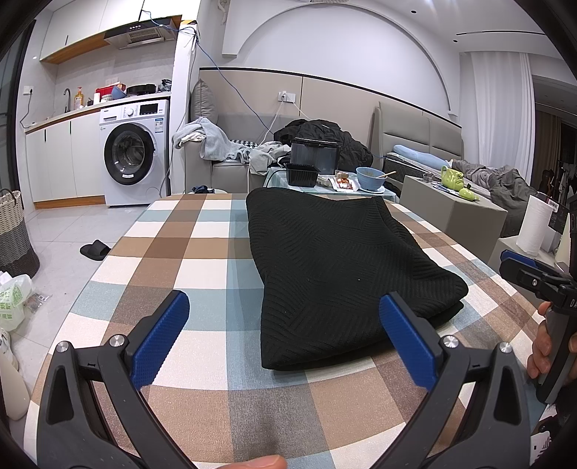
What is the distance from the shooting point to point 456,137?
9.767 feet

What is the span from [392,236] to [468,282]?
17.0 centimetres

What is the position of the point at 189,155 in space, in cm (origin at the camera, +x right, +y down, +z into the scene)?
(-68.6, -54.6, 139.6)

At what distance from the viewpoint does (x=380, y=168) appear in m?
2.54

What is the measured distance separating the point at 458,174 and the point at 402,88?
2580 mm

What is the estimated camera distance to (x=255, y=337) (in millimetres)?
200

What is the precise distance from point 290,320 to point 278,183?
1.10 metres

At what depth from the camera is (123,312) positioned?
0.614 ft

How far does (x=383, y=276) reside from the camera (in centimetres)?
26.9

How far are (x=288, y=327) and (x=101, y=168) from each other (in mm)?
2152

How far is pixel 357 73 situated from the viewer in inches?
88.11

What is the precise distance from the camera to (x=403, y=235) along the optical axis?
1.194 feet

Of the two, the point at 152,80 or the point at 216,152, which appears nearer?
the point at 216,152

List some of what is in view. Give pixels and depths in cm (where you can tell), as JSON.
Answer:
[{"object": "paper towel roll", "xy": [536, 225]}, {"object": "checked tablecloth", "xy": [187, 253], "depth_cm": 31.2}, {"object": "blue bowl", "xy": [370, 178], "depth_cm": 109.1}, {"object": "black ribbed knit garment", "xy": [335, 268], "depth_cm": 27.8}, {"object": "slipper", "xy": [95, 249], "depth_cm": 94.6}]

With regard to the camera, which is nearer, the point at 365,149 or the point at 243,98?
the point at 365,149

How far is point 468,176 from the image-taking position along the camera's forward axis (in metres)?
2.04

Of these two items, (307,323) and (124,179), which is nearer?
(307,323)

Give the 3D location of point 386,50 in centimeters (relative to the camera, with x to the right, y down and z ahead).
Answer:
(140.3, -255.0, 216.0)
